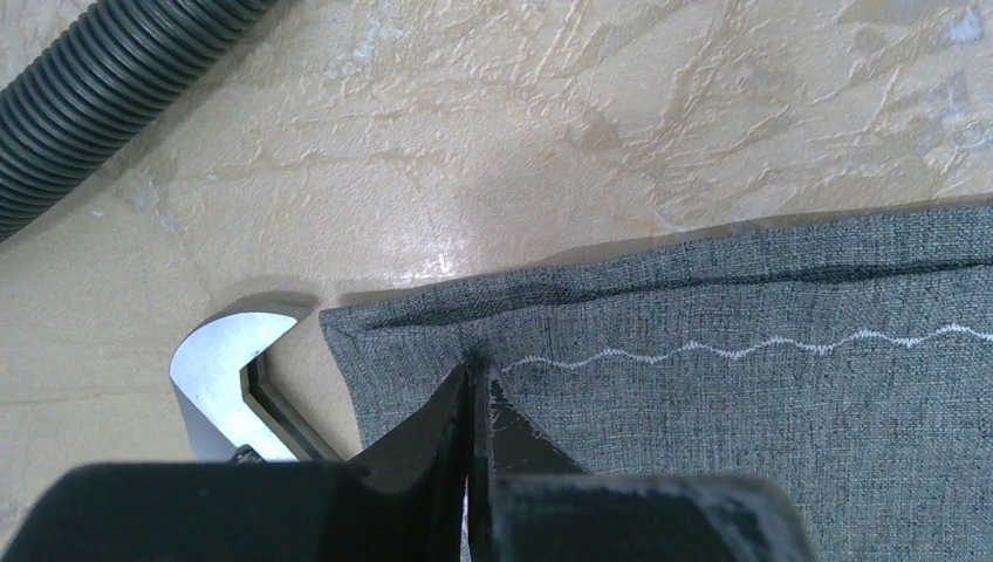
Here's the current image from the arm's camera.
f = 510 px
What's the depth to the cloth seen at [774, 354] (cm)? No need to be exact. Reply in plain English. The camera is 15 centimeters from the cloth seen at [774, 354].
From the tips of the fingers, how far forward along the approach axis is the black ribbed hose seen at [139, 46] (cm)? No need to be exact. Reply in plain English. 4 centimeters or so.
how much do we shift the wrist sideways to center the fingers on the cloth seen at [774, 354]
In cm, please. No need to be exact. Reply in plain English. 9 centimeters right to line up with the cloth seen at [774, 354].
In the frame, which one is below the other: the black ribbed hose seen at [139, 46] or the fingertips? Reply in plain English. The fingertips appear below the black ribbed hose seen at [139, 46] in the frame.
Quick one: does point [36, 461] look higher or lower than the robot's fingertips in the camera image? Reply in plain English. In the camera image, point [36, 461] appears lower than the robot's fingertips.
